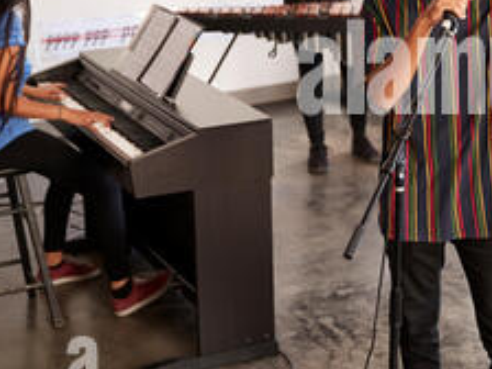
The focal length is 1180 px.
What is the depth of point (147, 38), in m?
4.15
